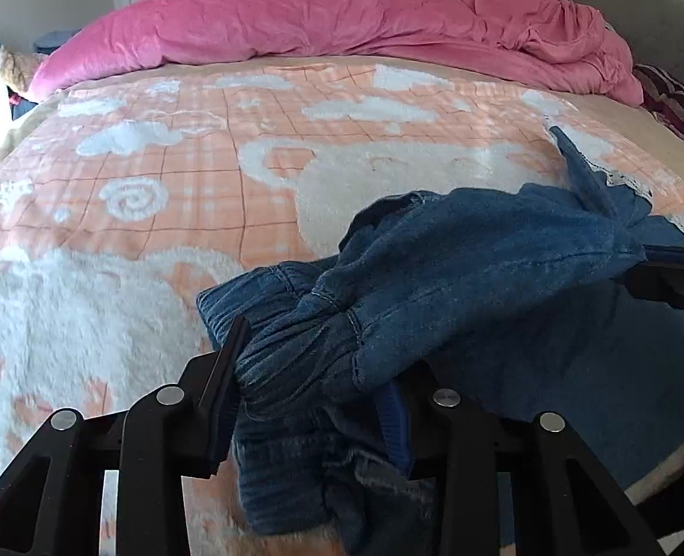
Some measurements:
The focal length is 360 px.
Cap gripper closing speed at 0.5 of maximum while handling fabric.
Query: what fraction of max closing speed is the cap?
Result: The closing speed is capped at 0.5 of maximum.
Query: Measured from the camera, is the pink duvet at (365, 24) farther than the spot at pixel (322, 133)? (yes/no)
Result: Yes
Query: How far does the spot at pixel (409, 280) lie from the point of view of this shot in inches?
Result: 4.1
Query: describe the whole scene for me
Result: A black gripper in the foreground is holding a gathered part of a blue denim garment over a bed. The bed has a fuzzy peach and white patterned blanket, with a pink puffy cover bunched up at the far end. Part of another black tool or gripper shows at the right edge, by the garment.
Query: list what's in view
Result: A denim garment, a patterned blanket, a pink puffy cover, a black gripper and part of another black tool at the right.
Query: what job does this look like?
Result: handling or folding a garment
